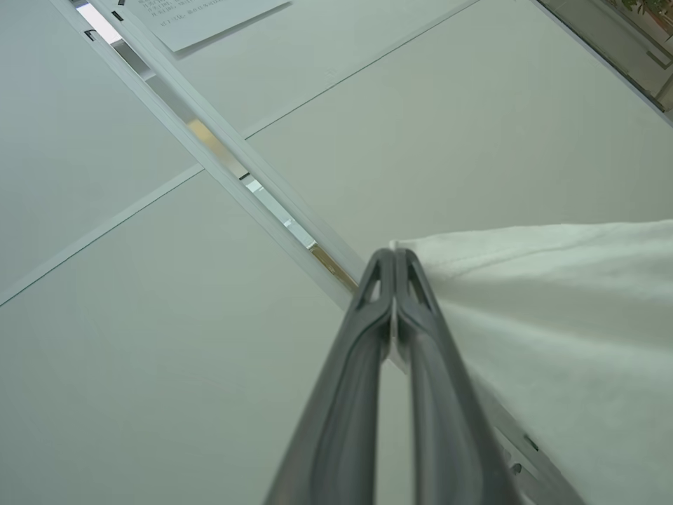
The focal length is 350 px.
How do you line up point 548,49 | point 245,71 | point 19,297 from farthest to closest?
point 548,49 → point 245,71 → point 19,297

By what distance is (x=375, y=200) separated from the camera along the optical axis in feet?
2.21

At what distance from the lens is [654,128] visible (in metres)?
0.79

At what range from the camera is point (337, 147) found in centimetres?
68.5

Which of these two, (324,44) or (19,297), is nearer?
(19,297)

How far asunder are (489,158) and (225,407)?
69.9 centimetres

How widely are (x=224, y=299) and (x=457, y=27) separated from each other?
0.81 metres

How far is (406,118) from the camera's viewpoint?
2.336ft

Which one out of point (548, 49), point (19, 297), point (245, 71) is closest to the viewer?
point (19, 297)

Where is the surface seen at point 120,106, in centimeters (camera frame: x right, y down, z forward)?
(-39.1, -26.6, 65.8)

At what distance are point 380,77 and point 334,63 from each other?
0.335ft

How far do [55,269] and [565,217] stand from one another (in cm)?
96.9

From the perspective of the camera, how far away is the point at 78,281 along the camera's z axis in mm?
601

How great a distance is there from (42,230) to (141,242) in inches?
6.01

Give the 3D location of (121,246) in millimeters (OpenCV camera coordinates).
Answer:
(-358, -11, 617)

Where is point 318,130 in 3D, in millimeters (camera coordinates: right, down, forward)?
(-34, -246, 688)

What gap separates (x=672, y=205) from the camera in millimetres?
742

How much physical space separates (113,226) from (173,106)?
247 millimetres

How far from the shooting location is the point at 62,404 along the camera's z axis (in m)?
0.56

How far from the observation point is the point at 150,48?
2.210 ft

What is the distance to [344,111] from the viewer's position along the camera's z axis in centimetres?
70.1

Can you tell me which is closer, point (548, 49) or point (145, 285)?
point (145, 285)

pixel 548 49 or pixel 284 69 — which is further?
pixel 548 49
